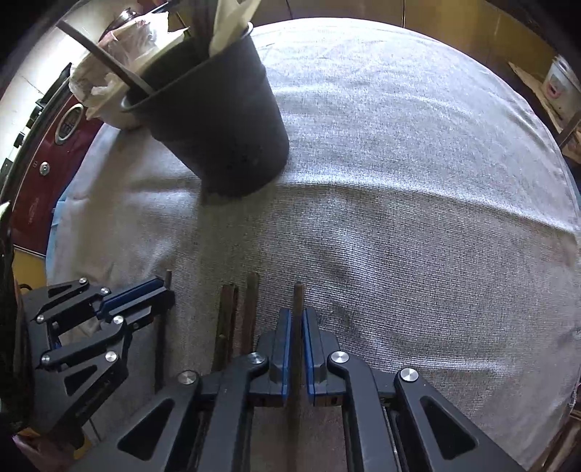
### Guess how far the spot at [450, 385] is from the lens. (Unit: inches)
3.9

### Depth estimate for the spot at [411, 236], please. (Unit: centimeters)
12.6

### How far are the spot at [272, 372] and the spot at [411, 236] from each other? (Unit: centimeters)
11.1

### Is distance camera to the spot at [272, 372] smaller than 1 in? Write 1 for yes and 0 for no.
0

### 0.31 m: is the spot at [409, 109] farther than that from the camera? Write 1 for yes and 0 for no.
0

